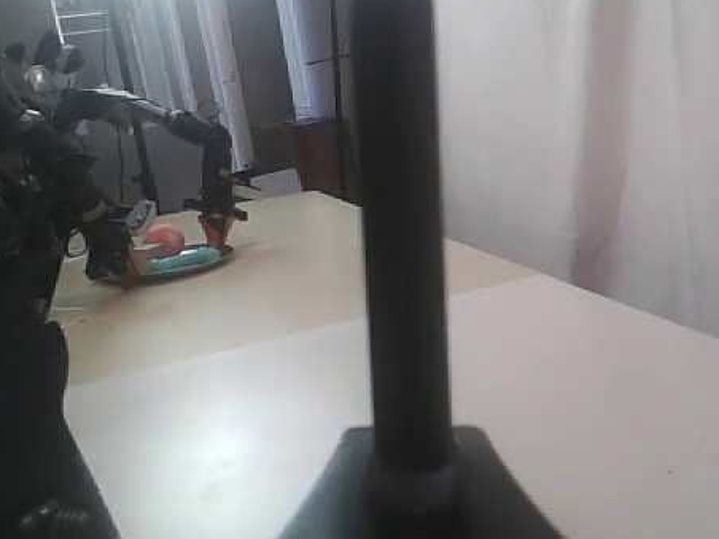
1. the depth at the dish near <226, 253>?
5.3 ft.
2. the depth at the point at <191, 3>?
15.3 ft.
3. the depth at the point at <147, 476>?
2.2 ft.
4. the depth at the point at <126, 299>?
4.5 ft.
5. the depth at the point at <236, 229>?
6.4 ft.
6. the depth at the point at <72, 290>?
5.0 ft.
